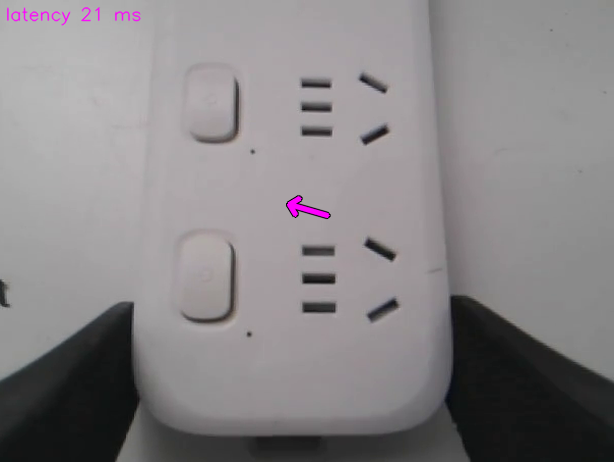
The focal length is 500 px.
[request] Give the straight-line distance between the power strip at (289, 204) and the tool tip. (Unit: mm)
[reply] About 38 mm
